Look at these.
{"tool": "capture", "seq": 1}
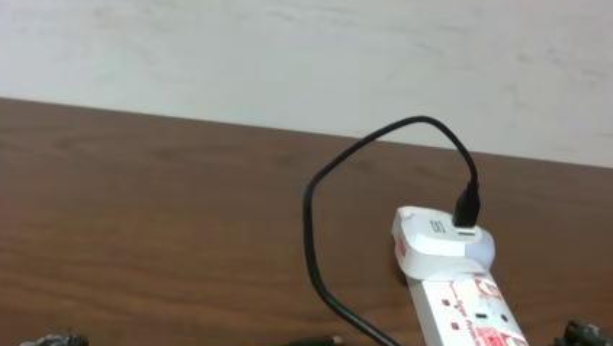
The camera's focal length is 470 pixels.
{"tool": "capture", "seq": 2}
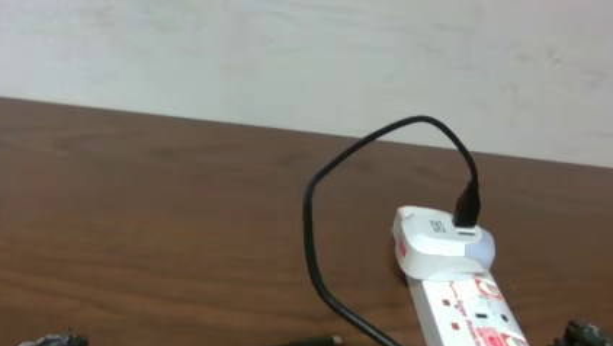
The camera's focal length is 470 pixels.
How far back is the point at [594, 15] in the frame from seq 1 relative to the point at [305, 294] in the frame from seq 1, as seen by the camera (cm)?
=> 19.8 centimeters.
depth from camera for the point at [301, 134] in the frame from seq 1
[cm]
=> 60.9 centimeters.
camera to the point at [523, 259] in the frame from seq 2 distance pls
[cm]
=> 42.5 centimeters.
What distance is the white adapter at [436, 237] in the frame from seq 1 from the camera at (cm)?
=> 35.1 centimeters.
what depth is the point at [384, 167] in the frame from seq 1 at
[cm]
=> 55.3 centimeters.
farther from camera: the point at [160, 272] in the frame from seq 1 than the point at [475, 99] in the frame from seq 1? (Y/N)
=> N.
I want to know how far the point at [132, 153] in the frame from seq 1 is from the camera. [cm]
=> 51.3 centimeters.
